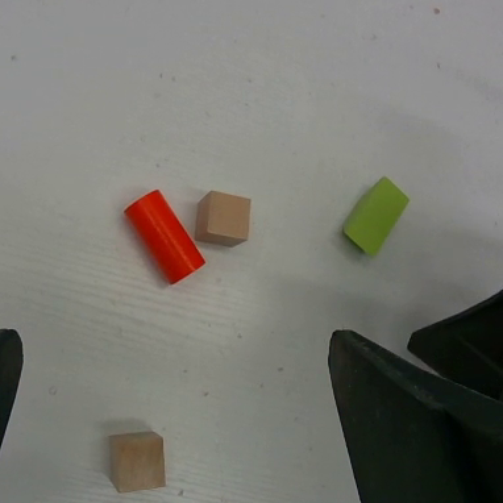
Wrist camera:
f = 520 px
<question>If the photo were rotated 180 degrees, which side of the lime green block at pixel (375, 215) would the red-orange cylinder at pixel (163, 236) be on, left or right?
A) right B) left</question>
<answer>A)</answer>
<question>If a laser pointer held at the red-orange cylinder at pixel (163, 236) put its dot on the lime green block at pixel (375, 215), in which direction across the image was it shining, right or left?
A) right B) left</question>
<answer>A)</answer>
